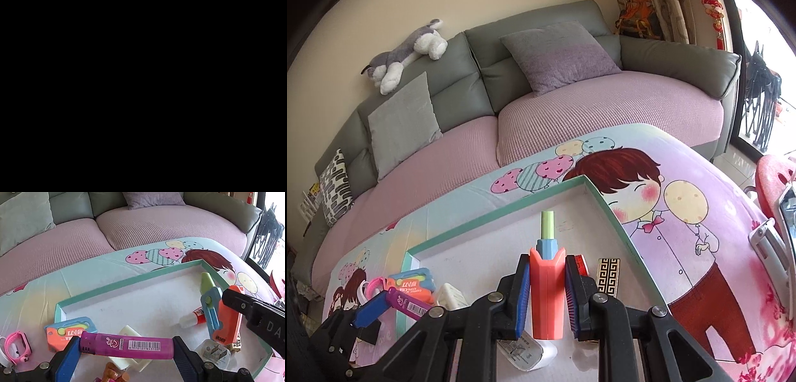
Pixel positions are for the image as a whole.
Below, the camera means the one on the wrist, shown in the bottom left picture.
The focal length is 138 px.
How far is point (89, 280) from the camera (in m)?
0.273
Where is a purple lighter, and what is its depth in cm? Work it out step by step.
Position in the image: (127, 345)
Opposite edges: (125, 358), (127, 336)
Size in the image = √((127 - 125)² + (358 - 336)²) = 22 px
Real size ≈ 1.8 cm
Distance = focal length · real size / size in the image = 138 · 1.8 / 22 = 11.3 cm
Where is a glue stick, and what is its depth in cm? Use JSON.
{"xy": [192, 319], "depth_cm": 17.6}
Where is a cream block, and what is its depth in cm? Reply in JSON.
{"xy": [140, 365], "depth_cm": 14.1}
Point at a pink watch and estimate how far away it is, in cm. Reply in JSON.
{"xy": [17, 346], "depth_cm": 18.8}
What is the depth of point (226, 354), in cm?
11.5
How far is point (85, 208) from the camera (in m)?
0.690
